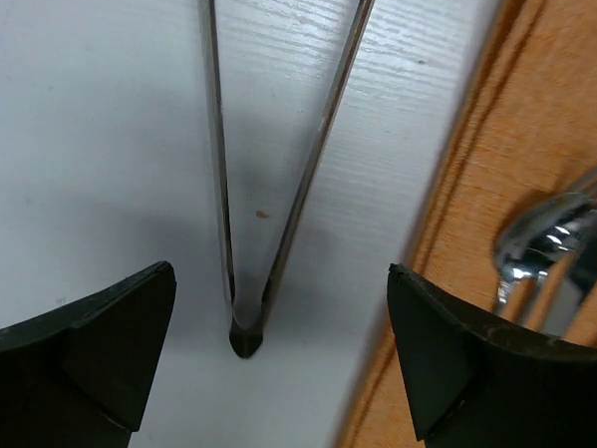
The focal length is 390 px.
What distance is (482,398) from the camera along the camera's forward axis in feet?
0.238

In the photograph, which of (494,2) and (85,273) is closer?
(494,2)

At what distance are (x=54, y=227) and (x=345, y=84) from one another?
0.158 meters

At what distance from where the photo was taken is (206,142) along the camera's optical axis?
0.182 meters

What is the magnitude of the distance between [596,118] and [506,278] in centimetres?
8.2

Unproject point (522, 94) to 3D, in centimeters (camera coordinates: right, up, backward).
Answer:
(9.2, 5.3, -16.1)

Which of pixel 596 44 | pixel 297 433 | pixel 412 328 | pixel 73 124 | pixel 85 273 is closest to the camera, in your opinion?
pixel 412 328

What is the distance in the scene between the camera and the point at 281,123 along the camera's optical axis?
0.588ft

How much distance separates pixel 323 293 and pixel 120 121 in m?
0.130

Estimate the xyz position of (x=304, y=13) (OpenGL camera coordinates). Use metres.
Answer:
(0.003, 0.089, -0.166)

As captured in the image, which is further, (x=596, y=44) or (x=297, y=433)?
(x=297, y=433)

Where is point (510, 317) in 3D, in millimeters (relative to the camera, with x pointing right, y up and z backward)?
(112, -49, -206)

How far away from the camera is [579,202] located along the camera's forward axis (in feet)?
0.551

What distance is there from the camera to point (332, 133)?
181mm

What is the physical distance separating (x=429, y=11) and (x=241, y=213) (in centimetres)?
12.2

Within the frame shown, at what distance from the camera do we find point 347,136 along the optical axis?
0.597 feet

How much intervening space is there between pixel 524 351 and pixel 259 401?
19.1 centimetres

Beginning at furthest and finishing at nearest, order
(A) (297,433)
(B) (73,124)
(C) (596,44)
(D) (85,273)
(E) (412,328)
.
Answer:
(A) (297,433), (D) (85,273), (B) (73,124), (C) (596,44), (E) (412,328)

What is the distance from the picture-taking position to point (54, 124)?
0.177 m

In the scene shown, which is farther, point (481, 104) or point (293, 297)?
point (293, 297)

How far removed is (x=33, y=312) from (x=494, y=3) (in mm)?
270

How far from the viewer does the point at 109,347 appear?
97 millimetres

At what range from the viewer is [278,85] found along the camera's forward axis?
0.573 ft
